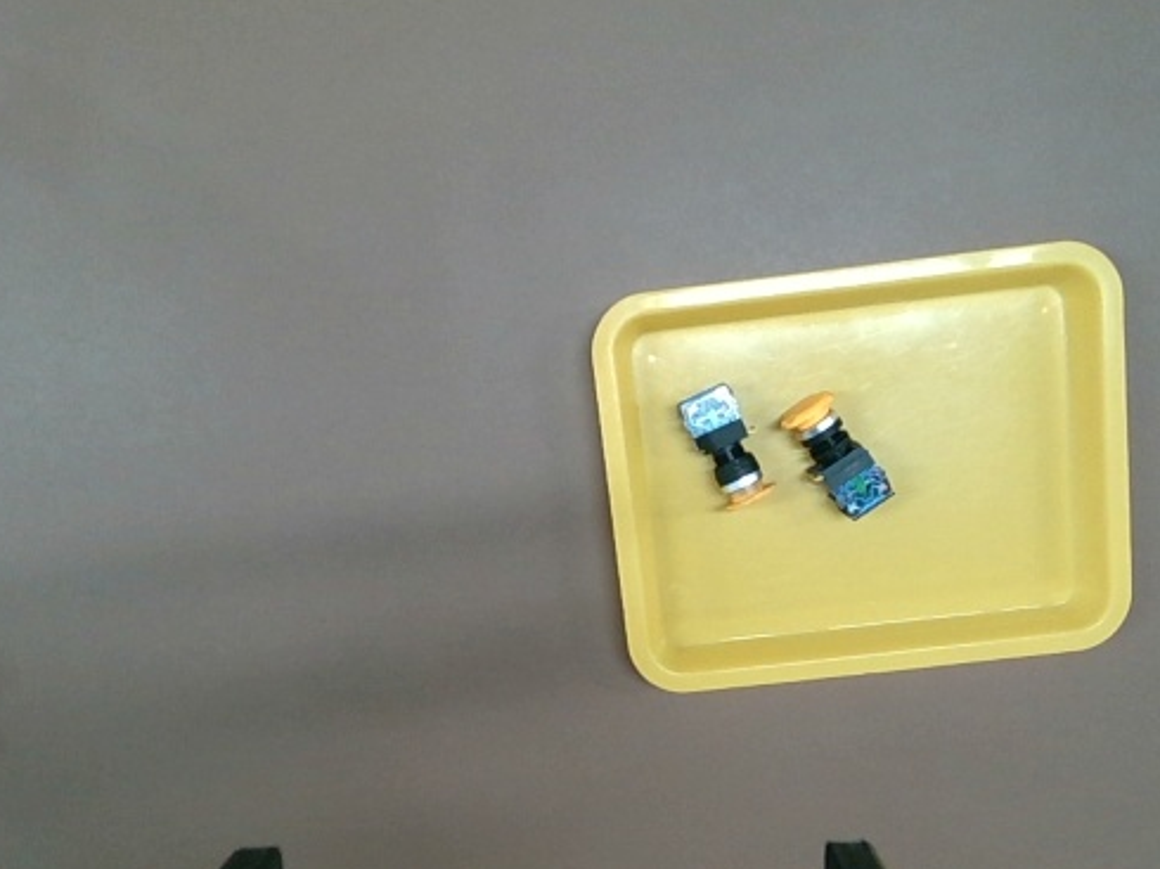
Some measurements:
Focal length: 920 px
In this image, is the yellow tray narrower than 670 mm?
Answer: yes
